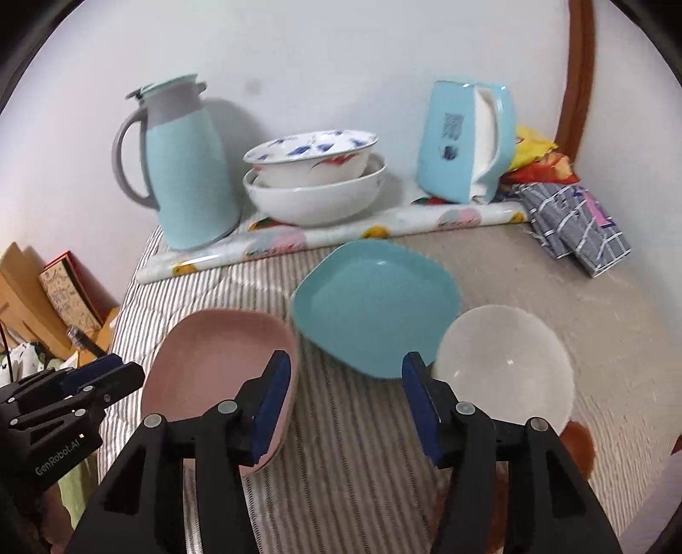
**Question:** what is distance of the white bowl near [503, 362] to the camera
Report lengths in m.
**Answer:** The depth is 0.194 m.

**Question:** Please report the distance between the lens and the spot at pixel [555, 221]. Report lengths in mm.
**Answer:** Roughly 292 mm from the viewpoint.

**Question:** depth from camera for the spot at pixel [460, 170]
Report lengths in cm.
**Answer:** Looks like 33.5 cm.

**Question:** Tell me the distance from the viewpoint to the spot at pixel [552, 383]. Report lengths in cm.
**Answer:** The spot at pixel [552, 383] sits about 15.2 cm away.

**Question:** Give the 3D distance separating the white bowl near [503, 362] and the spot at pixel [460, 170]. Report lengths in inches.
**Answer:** That's roughly 11.1 in.

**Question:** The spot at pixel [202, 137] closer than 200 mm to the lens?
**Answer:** Nope

